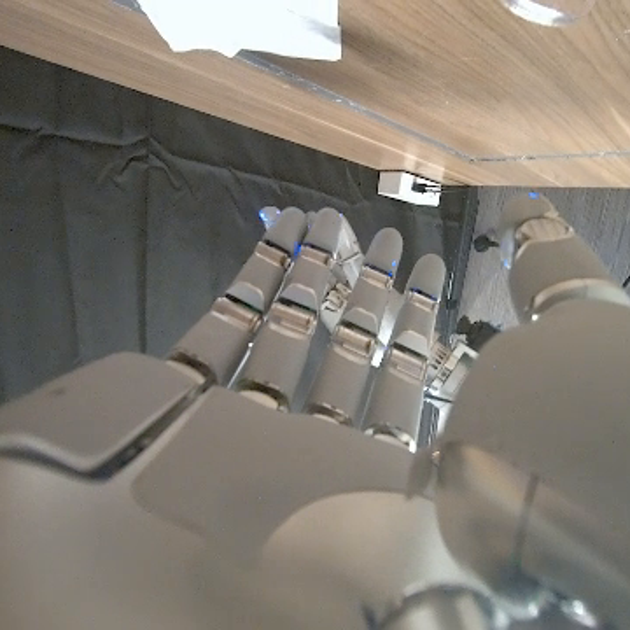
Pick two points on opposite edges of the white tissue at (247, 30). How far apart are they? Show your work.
Actual size ≈ 13.8 cm
Edge pixels: (158, 30), (338, 30)
Size in the image = 338 − 158 = 180 px
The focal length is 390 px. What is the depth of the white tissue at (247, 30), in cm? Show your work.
Depth = focal length × actual size ÷ size in the image = 390 × 13.8 ÷ 180 = 29.9 cm
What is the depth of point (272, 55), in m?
0.37
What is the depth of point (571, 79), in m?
0.32
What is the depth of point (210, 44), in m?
0.33
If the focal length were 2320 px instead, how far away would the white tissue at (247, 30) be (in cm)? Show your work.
Depth = focal length × actual size ÷ size in the image = 2320 × 13.8 ÷ 180 = 177.9 cm
